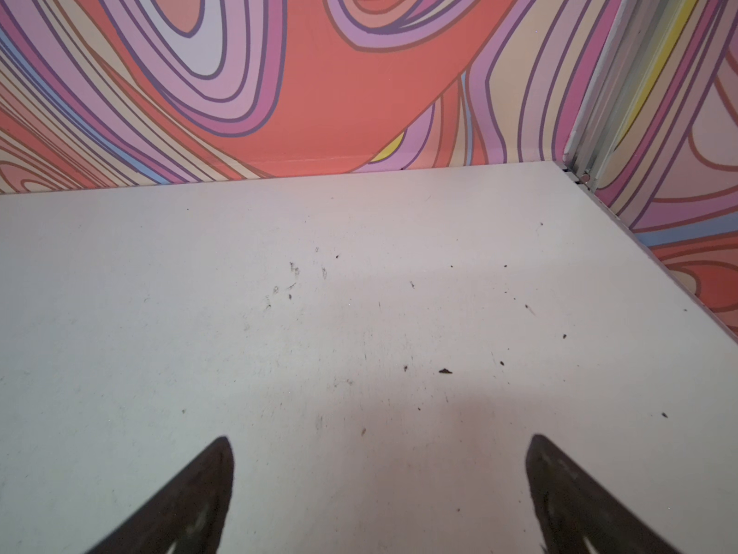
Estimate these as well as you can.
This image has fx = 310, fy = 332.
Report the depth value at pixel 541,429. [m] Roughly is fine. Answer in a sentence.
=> From the lens, pixel 541,429 is about 0.17 m away.
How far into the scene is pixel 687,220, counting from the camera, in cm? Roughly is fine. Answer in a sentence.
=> In camera coordinates, pixel 687,220 has a depth of 29 cm.
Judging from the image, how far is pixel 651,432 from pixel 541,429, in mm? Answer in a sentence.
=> The actual distance between pixel 651,432 and pixel 541,429 is close to 59 mm.
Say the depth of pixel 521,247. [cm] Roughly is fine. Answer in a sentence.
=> Relative to the camera, pixel 521,247 sits at a depth of 27 cm.
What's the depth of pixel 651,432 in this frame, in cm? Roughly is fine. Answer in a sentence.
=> The depth of pixel 651,432 is 16 cm.
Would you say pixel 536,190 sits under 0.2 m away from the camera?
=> No
